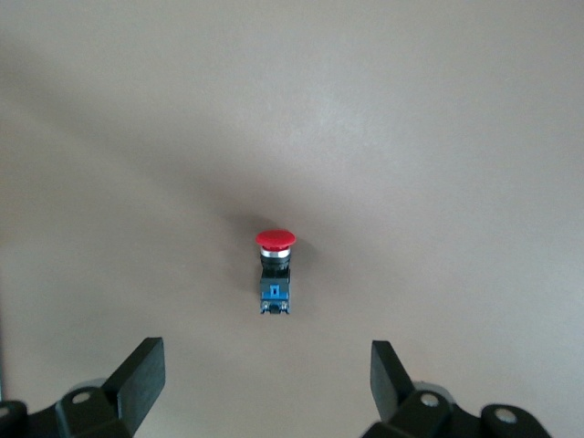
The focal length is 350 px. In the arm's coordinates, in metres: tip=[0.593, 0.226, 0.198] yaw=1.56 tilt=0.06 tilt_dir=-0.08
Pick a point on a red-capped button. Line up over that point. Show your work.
Red-capped button: pixel (272, 239)
Spot straight below the gripper: (281, 253)
Error right in the picture ≈ -0.009 m
Error up in the picture ≈ 0.011 m
Picture right, in the arm's axes = (cos(yaw), sin(yaw)) = (cos(1.56), sin(1.56)) = (0.011, 1.000)
Picture up, in the arm's axes = (-sin(yaw), cos(yaw)) = (-1.000, 0.011)
Move = error right · picture right + error up · picture up = -0.009 · (0.011, 1.000) + 0.011 · (-1.000, 0.011) = (-0.011, -0.009) m
New position = tip + move = (0.593, 0.226) + (-0.011, -0.009) = (0.582, 0.217) m
Length of the move = √((-0.011)² + (-0.009)²) = 0.014 m
Lined up before moving (within 0.02 m)? 0.014 < 0.02, so yes
